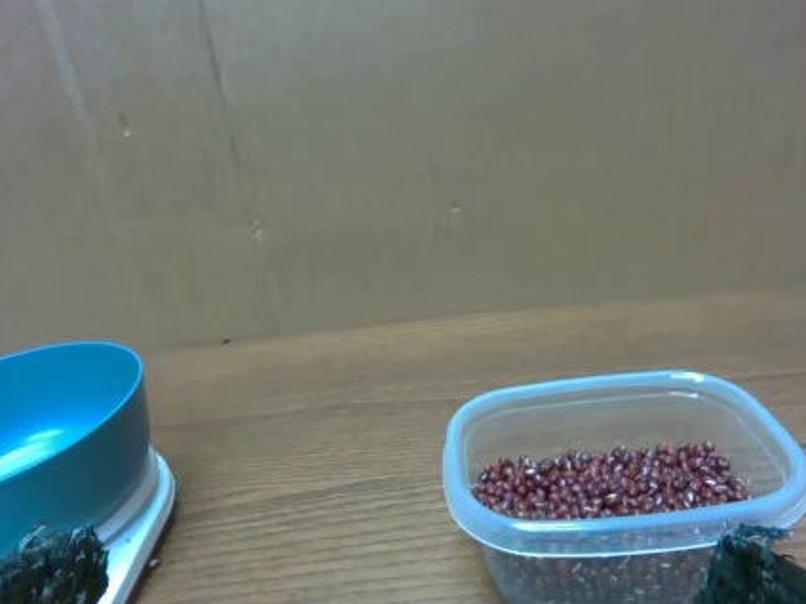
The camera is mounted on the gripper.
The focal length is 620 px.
left/right distance from the fingertips to the blue bowl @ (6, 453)
[centimetres] Digits only. Count right as positive.
Answer:
-27.0
How far forward of the tool tip is the blue bowl, along the tool axis? [centimetres] Digits only.
Answer:
26.6
Give me the side offset to the white scale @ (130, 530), measured from the fingertips. [centimetres] Digits only. Count right as positive.
Answer:
-16.5
How far forward is the white scale, measured from the fingertips along where the gripper points? [centimetres] Digits only.
Answer:
20.7
